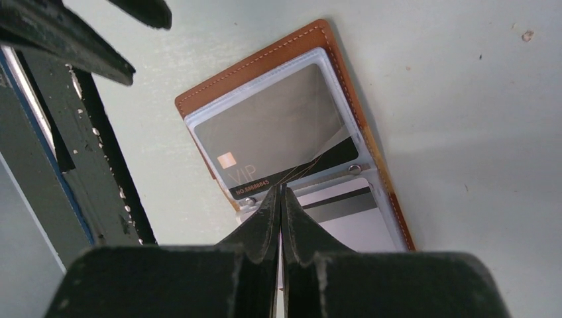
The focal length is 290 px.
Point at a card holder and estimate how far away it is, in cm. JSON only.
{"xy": [223, 106], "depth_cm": 15.9}
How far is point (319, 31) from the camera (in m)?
0.139
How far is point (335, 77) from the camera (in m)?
0.139
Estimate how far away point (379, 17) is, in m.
0.132
